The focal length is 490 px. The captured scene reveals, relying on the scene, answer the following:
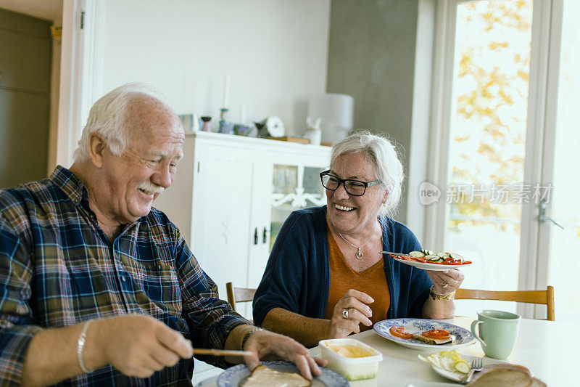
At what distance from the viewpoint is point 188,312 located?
4.44 feet

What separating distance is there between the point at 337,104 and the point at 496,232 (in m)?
1.44

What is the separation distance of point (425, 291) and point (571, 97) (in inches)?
84.0

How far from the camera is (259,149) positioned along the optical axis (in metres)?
2.98

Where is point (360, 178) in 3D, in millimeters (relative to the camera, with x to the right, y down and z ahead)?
(237, -51, 1655)

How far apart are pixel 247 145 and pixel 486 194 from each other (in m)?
1.70

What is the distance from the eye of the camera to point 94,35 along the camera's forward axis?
2662 mm

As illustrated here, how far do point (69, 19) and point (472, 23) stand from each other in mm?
2636

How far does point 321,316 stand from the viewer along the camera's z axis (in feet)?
5.13

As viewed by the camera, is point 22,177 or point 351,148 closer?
point 351,148

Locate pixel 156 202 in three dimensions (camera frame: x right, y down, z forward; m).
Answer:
(-0.77, 0.05, 2.84)

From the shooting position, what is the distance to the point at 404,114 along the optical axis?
11.6 ft

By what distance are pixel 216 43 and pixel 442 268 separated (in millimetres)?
2471

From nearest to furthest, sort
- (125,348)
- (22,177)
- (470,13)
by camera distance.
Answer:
(125,348)
(470,13)
(22,177)

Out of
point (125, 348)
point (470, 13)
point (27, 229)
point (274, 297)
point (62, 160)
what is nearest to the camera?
point (125, 348)

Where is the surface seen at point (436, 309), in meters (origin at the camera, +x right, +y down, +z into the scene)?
(0.46, 0.36, 1.55)

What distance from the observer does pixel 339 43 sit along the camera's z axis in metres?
3.99

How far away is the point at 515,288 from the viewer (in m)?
3.25

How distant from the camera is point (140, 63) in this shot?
2.89 metres

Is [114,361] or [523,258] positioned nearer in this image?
[114,361]

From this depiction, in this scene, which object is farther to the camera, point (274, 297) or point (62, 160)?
point (62, 160)

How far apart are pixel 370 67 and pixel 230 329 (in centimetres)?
292

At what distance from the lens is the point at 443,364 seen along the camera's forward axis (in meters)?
1.03
